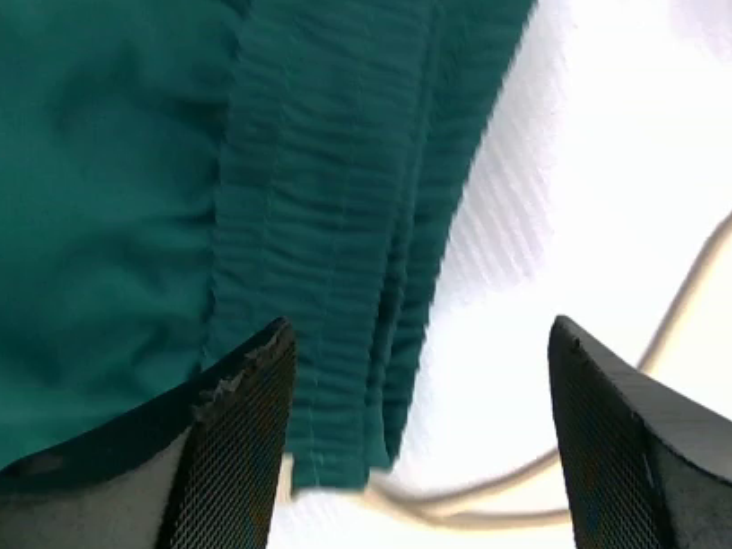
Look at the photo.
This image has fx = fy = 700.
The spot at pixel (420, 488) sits 23.9 cm from the camera.
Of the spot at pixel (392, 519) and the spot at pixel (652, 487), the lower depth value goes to the spot at pixel (652, 487).
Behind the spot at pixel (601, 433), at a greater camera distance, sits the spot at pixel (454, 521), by 13.9 cm.
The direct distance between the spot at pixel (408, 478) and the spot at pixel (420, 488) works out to 0.6 cm.
